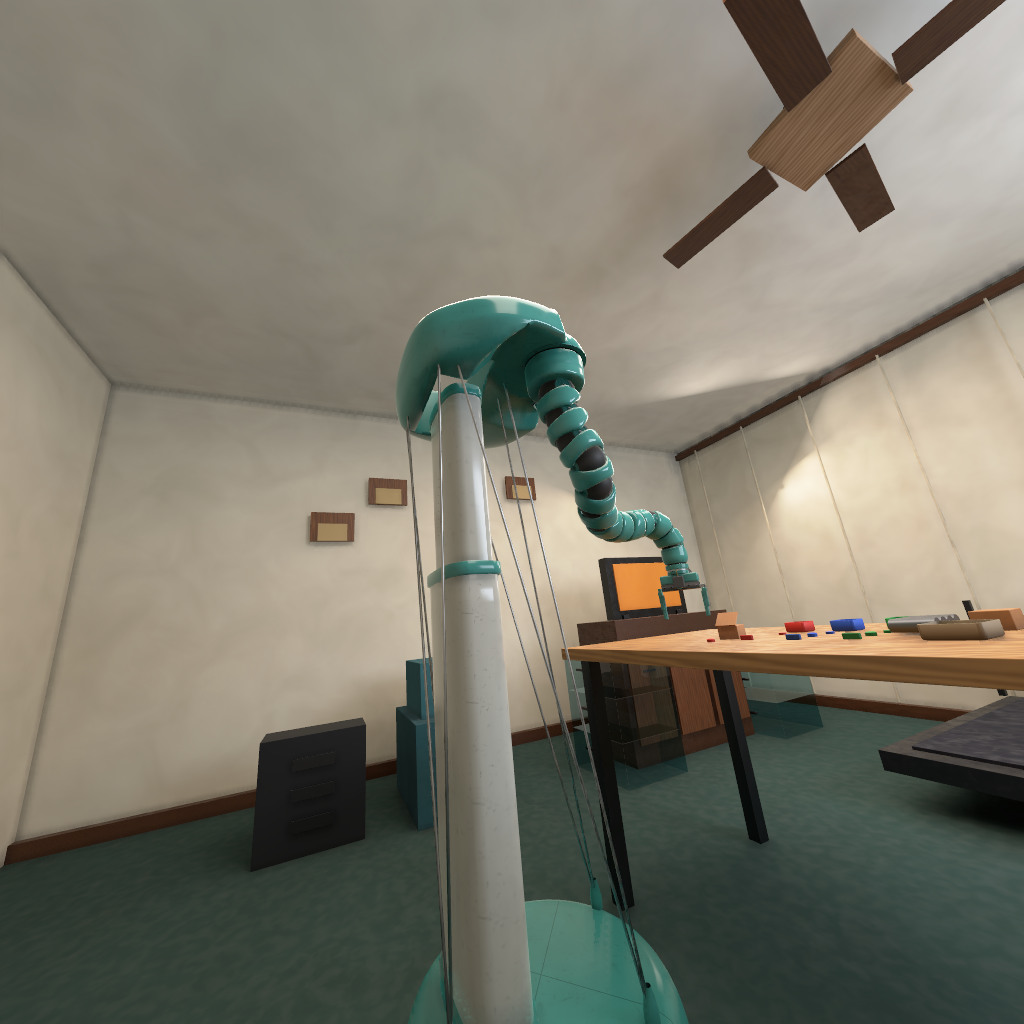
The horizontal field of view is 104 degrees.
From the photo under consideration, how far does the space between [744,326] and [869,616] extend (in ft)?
7.917

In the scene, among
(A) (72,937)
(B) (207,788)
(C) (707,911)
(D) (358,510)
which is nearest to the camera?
(C) (707,911)

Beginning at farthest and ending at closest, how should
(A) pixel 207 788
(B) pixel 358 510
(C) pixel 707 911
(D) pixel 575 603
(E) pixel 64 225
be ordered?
(D) pixel 575 603 → (B) pixel 358 510 → (A) pixel 207 788 → (E) pixel 64 225 → (C) pixel 707 911

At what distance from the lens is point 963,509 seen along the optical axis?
8.652ft

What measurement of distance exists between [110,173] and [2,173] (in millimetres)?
379

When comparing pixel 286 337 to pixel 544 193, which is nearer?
pixel 544 193

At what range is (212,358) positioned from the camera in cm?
255.2

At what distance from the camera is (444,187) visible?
5.576 feet

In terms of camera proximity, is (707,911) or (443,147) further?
(443,147)

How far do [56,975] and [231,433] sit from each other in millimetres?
2699

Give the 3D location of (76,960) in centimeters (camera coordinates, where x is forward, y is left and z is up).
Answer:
(125.0, 136.9, -141.0)

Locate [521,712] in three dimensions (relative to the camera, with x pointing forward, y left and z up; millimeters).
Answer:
(3182, -76, -1604)

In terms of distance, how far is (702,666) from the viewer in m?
0.945

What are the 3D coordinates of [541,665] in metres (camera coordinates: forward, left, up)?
(3.364, -0.250, -1.298)

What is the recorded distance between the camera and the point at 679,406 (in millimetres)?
3723

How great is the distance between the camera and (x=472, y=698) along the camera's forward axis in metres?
0.777

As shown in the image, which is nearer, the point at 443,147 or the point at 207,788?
the point at 443,147

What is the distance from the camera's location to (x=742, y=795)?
62.14 inches

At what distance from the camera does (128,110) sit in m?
1.369

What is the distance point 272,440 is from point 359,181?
1.987 metres

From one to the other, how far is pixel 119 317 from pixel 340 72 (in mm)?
1843

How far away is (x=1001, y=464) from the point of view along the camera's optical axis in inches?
98.16

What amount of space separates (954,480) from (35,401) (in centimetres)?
545.5
